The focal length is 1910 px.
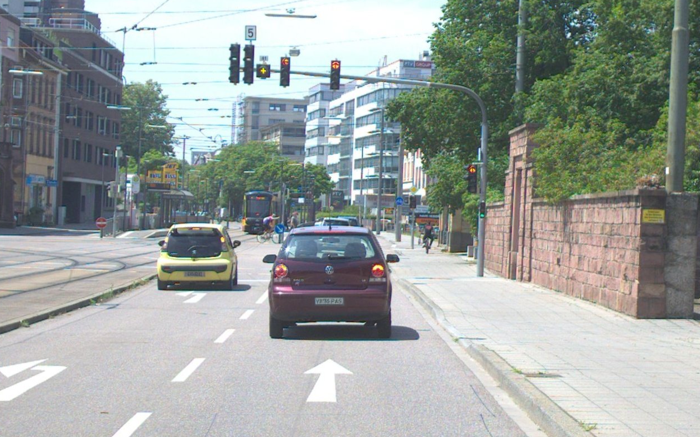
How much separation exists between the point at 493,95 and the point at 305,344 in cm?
3080

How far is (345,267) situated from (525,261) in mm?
26527

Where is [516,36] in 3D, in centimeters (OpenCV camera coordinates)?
(555, -606, 6401)

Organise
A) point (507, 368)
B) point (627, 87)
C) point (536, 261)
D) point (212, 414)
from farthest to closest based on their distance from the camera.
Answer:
point (627, 87) → point (536, 261) → point (507, 368) → point (212, 414)

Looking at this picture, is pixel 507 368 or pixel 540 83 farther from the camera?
pixel 540 83

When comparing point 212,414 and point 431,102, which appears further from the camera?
point 431,102

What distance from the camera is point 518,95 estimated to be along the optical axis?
209 ft

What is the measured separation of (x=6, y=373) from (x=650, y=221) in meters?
13.8

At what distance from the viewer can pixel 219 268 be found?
41.0 metres

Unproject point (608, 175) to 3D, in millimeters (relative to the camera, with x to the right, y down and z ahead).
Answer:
(4956, -814, 36567)

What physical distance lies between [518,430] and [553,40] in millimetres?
50554

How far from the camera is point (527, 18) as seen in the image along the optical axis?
6703 centimetres

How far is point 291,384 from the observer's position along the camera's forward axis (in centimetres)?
1738

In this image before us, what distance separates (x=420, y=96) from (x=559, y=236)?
22.9 metres

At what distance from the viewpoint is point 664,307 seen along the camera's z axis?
28.9 metres

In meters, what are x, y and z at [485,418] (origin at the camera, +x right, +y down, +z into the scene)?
(1.03, 1.51, 14.47)

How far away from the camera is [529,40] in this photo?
2538 inches

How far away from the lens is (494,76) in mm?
63161

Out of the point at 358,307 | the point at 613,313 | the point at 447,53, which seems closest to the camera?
the point at 358,307

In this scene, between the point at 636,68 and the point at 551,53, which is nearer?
the point at 636,68

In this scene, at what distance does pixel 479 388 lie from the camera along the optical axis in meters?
17.1

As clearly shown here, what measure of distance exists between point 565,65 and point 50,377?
1923 inches

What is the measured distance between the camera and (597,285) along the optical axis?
35576 millimetres
